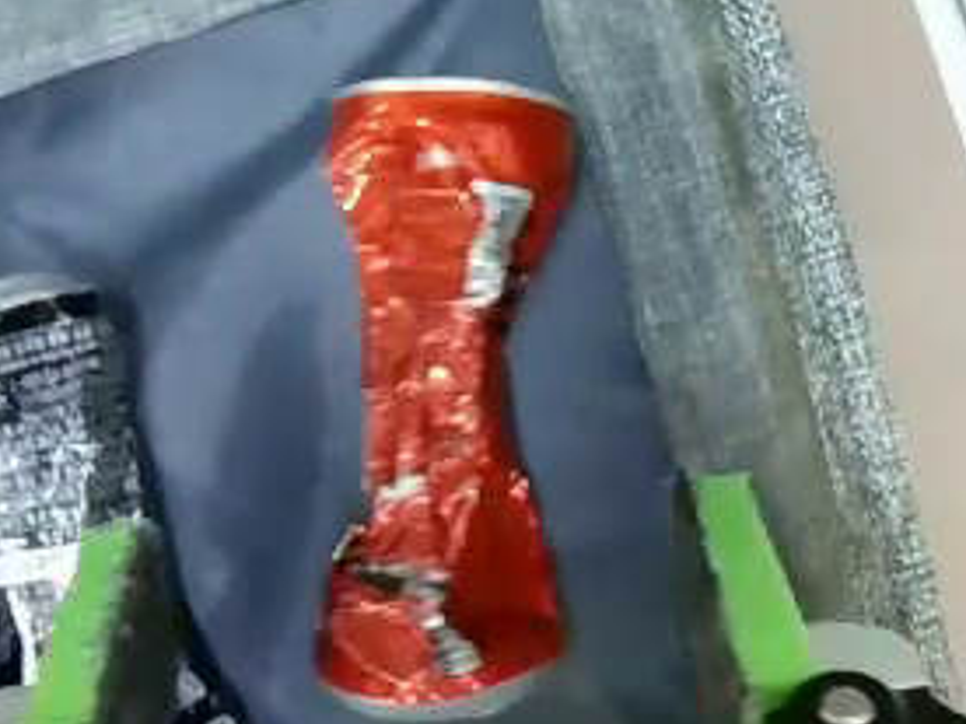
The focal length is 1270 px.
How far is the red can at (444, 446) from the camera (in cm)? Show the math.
Physical size ~ 12.1 cm
Edge pixels: (439, 716), (453, 83)
Size in pixels = sqrt((453 - 439)**2 + (716 - 83)**2) = 633 px
Distance from the camera = focal length * physical size / size in pixels = 1270 * 12.1 / 633 = 24.3 cm
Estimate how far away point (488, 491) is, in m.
0.24
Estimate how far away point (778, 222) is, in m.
0.20
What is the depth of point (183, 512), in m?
0.29
